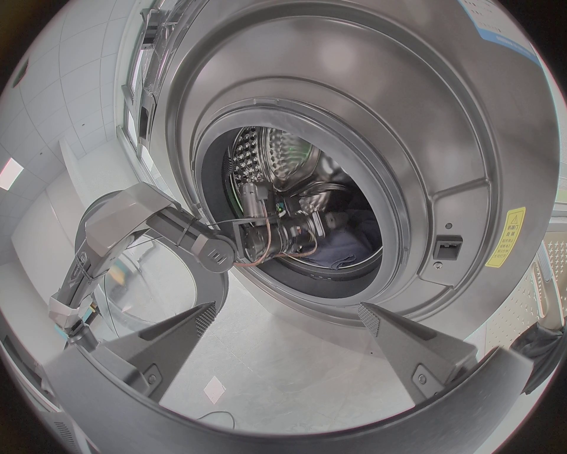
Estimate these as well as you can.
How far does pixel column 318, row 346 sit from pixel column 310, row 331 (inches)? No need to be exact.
approximately 2 inches

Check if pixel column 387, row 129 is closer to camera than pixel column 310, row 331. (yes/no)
yes

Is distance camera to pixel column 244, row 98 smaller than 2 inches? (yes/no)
no

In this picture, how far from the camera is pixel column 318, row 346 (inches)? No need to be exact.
approximately 17 inches

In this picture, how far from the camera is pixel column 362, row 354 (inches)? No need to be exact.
approximately 14 inches

